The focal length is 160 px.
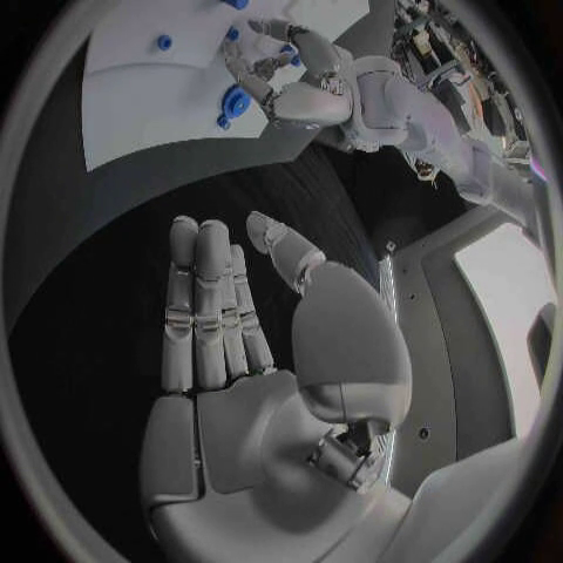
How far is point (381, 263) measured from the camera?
2.33 meters

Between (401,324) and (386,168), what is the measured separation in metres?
1.61

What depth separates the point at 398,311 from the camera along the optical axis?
5.392 ft

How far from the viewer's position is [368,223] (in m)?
2.22

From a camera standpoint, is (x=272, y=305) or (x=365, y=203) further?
(x=365, y=203)

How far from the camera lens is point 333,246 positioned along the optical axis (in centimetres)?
136.5

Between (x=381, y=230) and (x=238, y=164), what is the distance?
8.166 ft

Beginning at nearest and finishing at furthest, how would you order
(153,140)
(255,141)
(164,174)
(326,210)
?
(153,140) → (164,174) → (255,141) → (326,210)

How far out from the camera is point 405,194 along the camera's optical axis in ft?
5.22

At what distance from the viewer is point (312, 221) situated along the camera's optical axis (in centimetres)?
125.2

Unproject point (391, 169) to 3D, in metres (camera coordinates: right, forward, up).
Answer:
(1.514, 1.574, 1.173)

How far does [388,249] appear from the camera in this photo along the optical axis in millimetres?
2210

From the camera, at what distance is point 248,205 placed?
0.86m

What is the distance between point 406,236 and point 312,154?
1682 mm

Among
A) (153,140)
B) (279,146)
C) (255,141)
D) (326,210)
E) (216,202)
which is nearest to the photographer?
(153,140)

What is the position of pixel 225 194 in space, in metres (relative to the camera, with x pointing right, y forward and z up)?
(-0.275, 0.784, 0.373)

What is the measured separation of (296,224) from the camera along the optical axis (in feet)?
3.58

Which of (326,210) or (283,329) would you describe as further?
(326,210)

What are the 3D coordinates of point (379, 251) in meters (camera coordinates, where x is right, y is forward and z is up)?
(1.749, 2.351, 0.389)

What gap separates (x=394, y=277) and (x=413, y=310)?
609mm

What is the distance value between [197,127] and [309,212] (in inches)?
45.08

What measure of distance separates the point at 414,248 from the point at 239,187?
8.276 feet

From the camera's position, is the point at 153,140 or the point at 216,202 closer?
the point at 153,140
